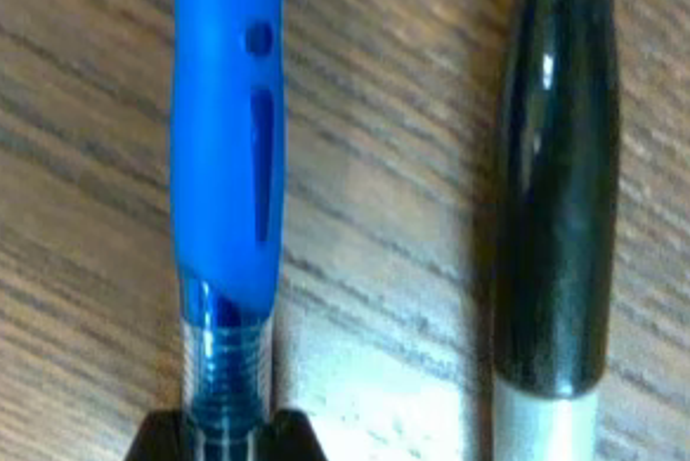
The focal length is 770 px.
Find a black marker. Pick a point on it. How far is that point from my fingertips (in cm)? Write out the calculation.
Where the fingertips would meet: at (227, 448), depth: about 9.5 cm
Black marker: at (558, 114), depth: about 7.8 cm
Forward = object depth - fingertip depth = 7.8 - 9.5 = -1.7 cm
Right of the fingertips: about 3.4 cm
Down from the fingertips: about -4.0 cm
Total distance = sqrt(forward^2 + right^2 + down^2) = sqrt((-1.7)^2 + 3.4^2 + (-4.0)^2) = 5.5 cm
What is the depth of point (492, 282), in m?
0.090
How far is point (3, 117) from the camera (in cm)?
8.4
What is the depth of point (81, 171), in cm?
8.7
